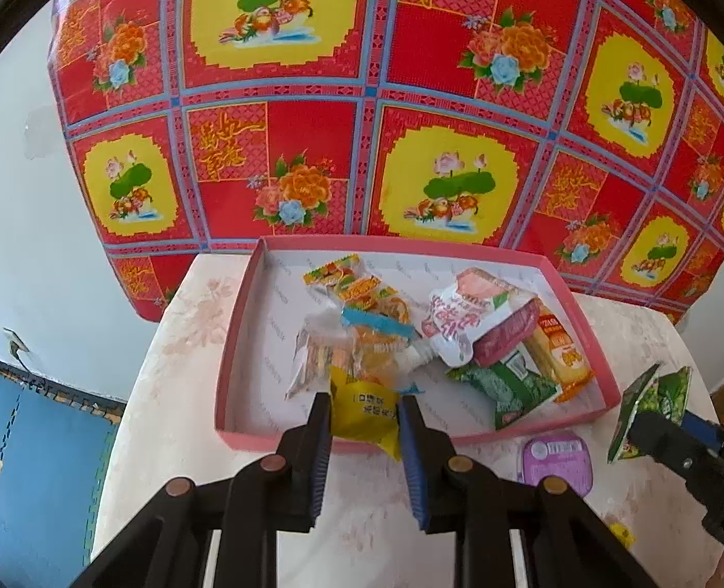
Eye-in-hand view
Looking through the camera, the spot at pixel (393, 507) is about 146 mm away.
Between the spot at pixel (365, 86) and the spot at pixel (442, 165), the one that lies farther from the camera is the spot at pixel (442, 165).
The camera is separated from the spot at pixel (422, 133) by 210 mm.
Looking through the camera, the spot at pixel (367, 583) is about 112 mm away.
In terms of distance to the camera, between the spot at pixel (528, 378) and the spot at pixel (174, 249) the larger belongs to the spot at pixel (174, 249).
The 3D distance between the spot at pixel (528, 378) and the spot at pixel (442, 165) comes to 168 mm.
